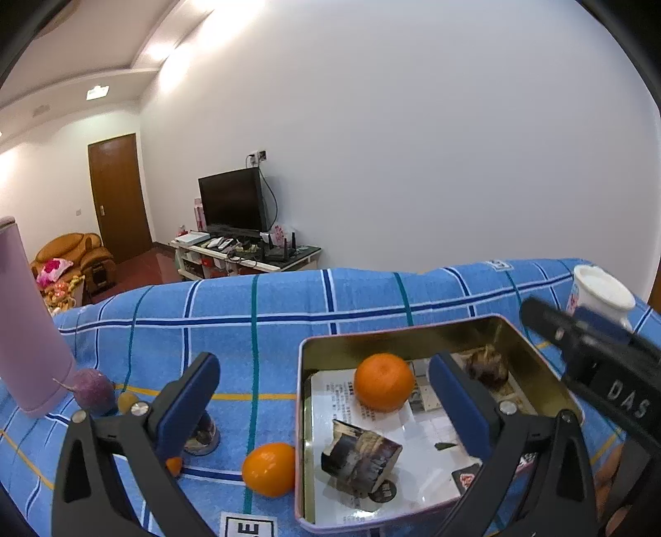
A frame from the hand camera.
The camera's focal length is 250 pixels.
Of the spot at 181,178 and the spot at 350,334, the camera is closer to the spot at 350,334.
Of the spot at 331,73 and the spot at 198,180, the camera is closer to the spot at 331,73.
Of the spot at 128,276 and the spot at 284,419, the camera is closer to the spot at 284,419.
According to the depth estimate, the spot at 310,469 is 140 mm from the camera.
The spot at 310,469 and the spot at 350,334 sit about 112 mm from each other.
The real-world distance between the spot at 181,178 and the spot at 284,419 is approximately 2908 mm.
